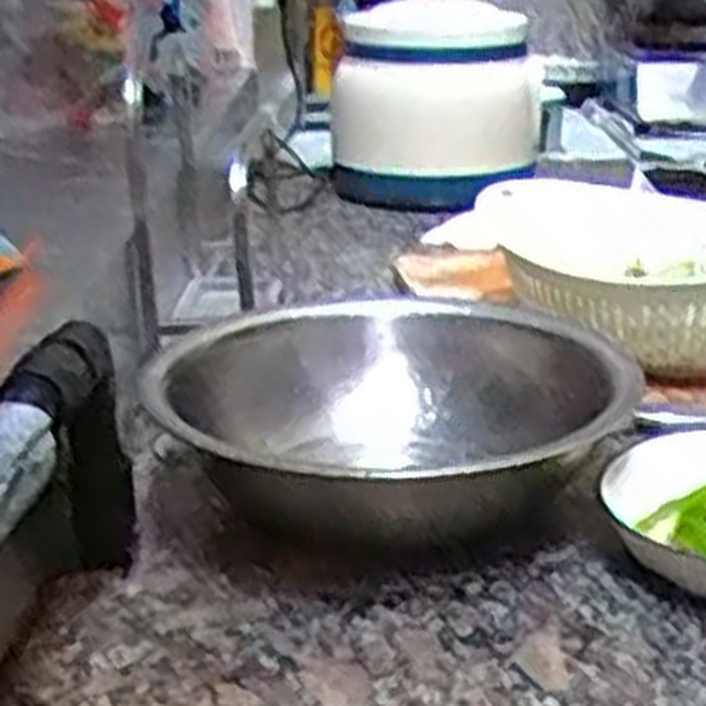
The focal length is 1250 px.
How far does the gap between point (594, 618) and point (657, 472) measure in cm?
11.9

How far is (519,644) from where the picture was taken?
580 millimetres

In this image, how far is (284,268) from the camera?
1098mm

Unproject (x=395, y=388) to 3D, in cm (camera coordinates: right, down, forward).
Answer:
(2.7, 2.3, 79.5)

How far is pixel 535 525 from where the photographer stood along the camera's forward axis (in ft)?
2.228

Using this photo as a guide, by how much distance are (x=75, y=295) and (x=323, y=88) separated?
1.238 meters

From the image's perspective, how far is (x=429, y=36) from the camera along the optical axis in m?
1.385

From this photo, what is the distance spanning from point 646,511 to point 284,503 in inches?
7.84

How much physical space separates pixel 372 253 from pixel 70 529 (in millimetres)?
634

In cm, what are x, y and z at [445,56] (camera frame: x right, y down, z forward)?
(10.2, -32.2, 137.3)

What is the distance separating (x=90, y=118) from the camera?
116.0 cm

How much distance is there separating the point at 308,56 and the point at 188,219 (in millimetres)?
940

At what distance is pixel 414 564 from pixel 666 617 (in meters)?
0.130

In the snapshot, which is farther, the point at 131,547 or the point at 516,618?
the point at 131,547

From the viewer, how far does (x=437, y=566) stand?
0.644 m

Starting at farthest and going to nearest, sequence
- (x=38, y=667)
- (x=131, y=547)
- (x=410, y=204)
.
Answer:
(x=410, y=204) > (x=131, y=547) > (x=38, y=667)

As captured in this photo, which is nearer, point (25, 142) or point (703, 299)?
point (703, 299)

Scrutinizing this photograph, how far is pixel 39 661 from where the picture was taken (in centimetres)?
57.2

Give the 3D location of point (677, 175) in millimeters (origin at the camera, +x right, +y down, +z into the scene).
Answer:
(422, -231, 1622)

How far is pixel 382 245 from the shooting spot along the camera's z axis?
125.7cm

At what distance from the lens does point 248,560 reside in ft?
2.159

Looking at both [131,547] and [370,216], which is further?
[370,216]

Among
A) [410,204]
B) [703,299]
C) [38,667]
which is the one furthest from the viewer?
[410,204]
